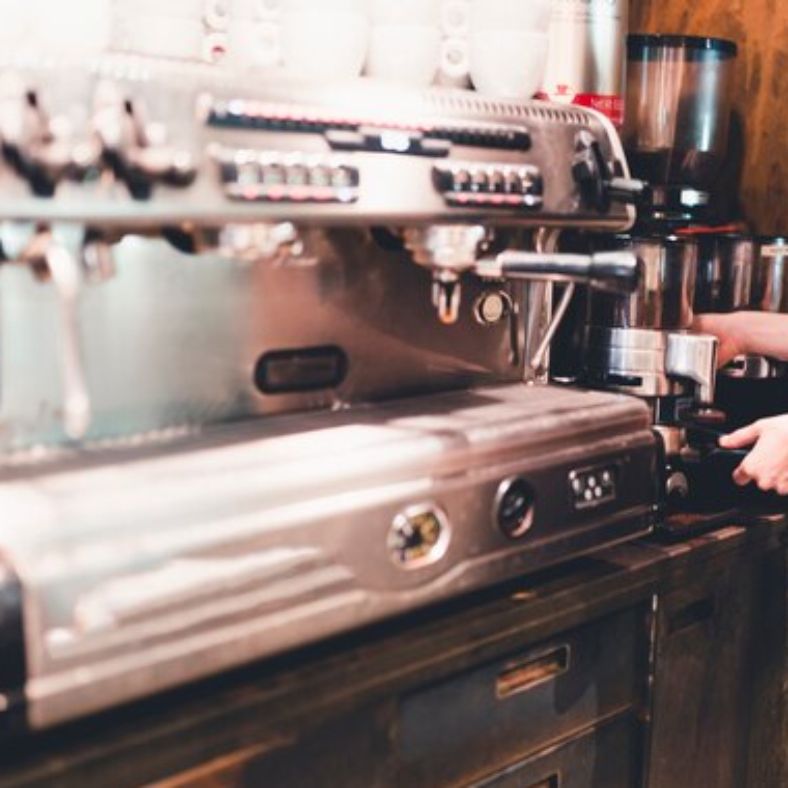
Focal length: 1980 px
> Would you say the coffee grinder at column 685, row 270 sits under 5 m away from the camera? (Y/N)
Y
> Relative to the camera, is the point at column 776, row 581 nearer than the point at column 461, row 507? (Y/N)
N
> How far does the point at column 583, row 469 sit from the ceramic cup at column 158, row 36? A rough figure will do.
about 0.6 m
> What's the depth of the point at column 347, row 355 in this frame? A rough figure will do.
about 2.0 m
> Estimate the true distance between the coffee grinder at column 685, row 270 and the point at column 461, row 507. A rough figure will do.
about 0.6 m
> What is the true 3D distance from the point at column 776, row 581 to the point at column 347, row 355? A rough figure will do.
about 0.7 m
